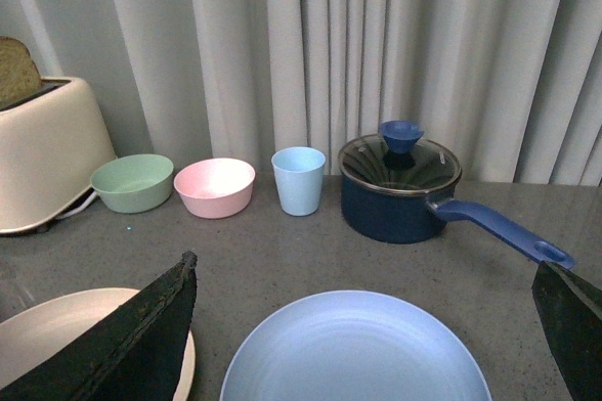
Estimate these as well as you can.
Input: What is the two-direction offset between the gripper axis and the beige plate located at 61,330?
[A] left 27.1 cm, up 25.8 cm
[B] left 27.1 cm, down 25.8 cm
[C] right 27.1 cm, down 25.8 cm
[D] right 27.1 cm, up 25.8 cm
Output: B
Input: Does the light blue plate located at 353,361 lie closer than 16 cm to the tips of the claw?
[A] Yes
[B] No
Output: B
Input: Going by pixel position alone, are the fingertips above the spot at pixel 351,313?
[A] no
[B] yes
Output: B
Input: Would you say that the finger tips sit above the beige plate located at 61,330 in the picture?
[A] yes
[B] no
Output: A
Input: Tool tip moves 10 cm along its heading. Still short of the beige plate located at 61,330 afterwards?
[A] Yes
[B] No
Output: A
